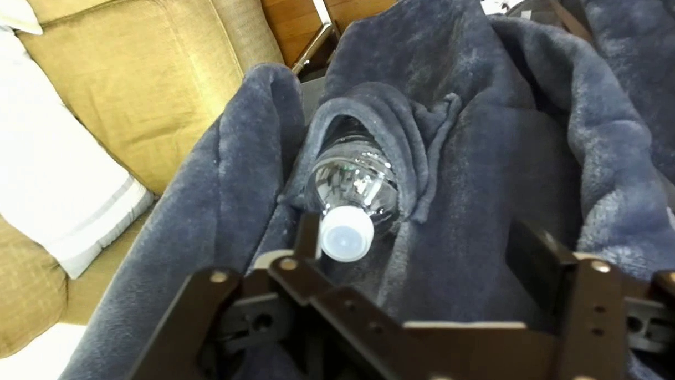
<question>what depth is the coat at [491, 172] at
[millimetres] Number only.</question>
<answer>251</answer>
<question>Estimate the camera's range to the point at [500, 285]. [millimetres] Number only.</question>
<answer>196</answer>
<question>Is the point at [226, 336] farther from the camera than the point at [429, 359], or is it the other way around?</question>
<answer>point at [226, 336]</answer>
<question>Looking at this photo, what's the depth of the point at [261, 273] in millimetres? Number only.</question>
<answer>123</answer>
